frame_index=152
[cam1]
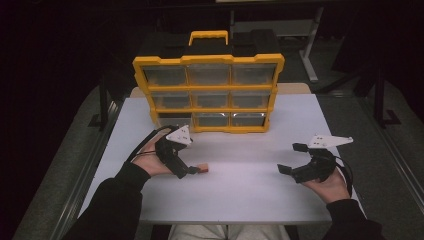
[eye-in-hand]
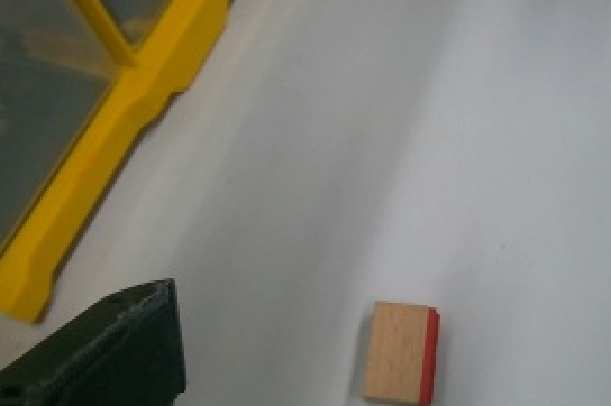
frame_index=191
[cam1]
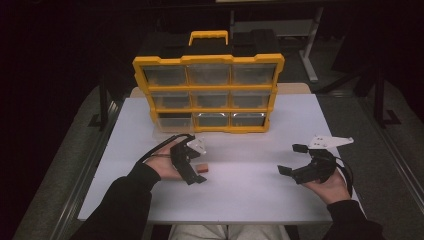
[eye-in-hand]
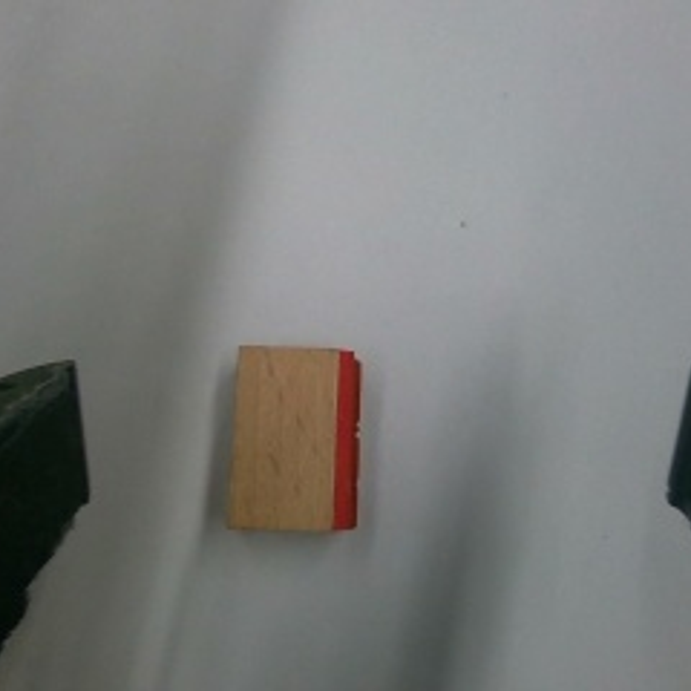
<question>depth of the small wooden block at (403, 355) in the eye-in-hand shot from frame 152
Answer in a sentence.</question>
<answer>The small wooden block at (403, 355) in the eye-in-hand shot from frame 152 lies at roughly 17.7 centimetres from the camera.</answer>
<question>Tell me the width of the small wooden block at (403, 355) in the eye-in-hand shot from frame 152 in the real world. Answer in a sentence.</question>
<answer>The small wooden block at (403, 355) in the eye-in-hand shot from frame 152 is approximately 2.5 centimetres in width.</answer>
